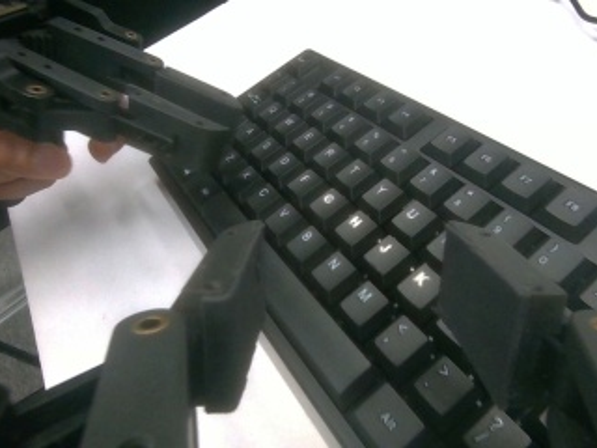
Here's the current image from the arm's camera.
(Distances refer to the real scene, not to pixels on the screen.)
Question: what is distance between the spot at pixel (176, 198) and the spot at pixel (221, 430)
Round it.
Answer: about 0.12 metres

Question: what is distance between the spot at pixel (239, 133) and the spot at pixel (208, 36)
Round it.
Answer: about 0.19 metres

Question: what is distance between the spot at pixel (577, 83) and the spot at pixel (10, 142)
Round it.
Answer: about 0.28 metres

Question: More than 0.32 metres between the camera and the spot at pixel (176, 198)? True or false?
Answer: false

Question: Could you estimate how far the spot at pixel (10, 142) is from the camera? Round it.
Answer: about 0.18 metres

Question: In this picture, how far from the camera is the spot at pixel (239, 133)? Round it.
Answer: about 0.23 metres

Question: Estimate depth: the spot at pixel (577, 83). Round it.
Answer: about 0.21 metres

